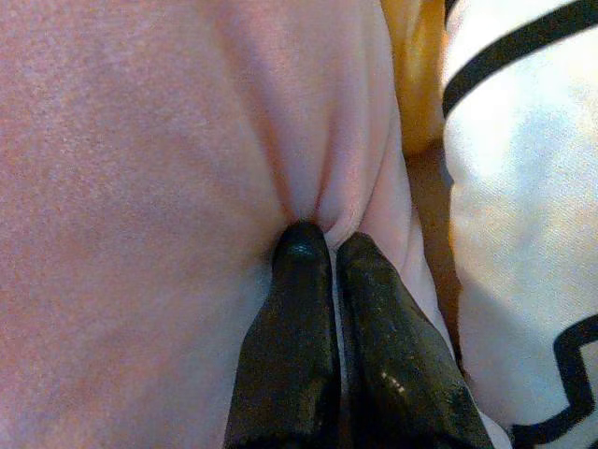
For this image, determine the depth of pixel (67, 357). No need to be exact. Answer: The depth is 6 centimeters.
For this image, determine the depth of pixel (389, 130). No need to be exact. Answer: The depth is 11 centimeters.
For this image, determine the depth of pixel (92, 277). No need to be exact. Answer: The depth is 6 centimeters.
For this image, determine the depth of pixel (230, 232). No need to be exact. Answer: The depth is 8 centimeters.
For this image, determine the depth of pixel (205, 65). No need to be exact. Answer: The depth is 6 centimeters.
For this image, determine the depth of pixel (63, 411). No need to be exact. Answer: The depth is 6 centimeters.
